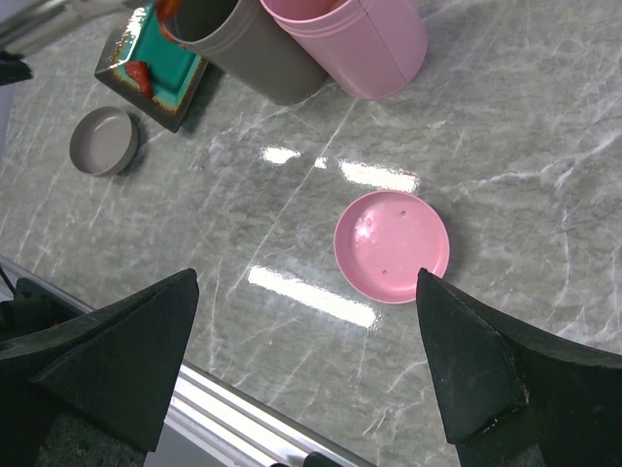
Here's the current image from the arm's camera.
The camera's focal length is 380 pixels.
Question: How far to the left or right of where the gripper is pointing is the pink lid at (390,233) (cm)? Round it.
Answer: That's 8cm to the right.

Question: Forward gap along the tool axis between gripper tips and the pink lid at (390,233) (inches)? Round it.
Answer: 6in ahead.

